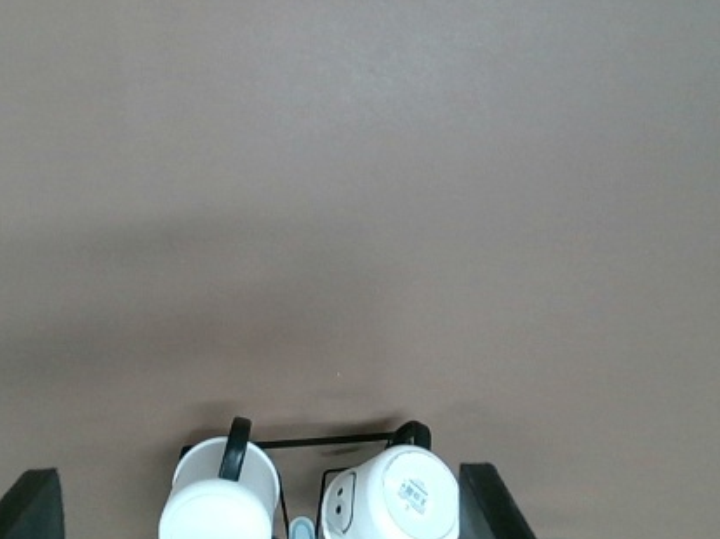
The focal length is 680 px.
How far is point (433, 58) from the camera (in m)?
0.601
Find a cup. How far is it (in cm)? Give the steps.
Location: (216, 520)
Endpoints: (173, 488), (271, 517)
Size in pixels = √((271 - 173)² + (517 - 488)²) = 102 px
Actual size ≈ 8.2 cm
Depth = focal length · actual size / size in pixels = 680 · 8.2 / 102 = 54.7 cm
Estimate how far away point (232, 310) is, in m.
0.635
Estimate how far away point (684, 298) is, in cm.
64.3
